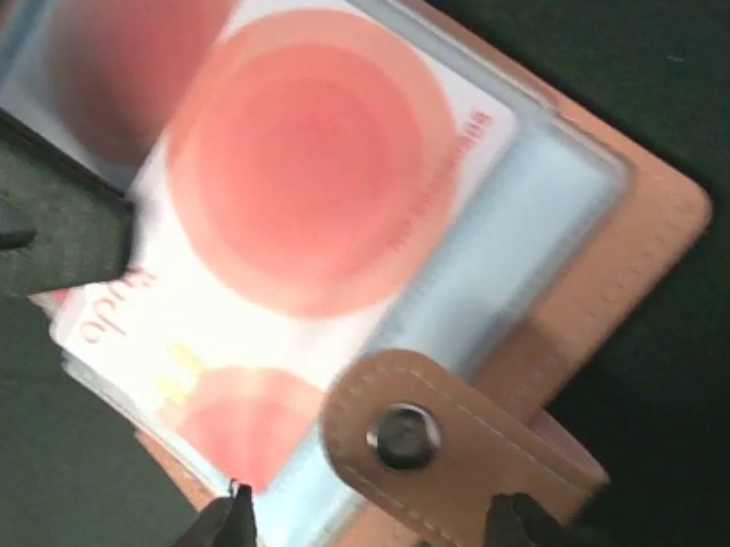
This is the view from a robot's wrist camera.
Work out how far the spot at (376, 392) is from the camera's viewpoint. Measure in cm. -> 9.8 cm
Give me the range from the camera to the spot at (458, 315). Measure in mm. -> 111 mm
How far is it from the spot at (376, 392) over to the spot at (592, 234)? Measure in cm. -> 4.1 cm
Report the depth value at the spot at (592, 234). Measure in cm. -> 10.7 cm
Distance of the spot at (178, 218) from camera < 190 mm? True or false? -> true
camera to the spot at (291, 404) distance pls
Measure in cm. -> 12.4 cm
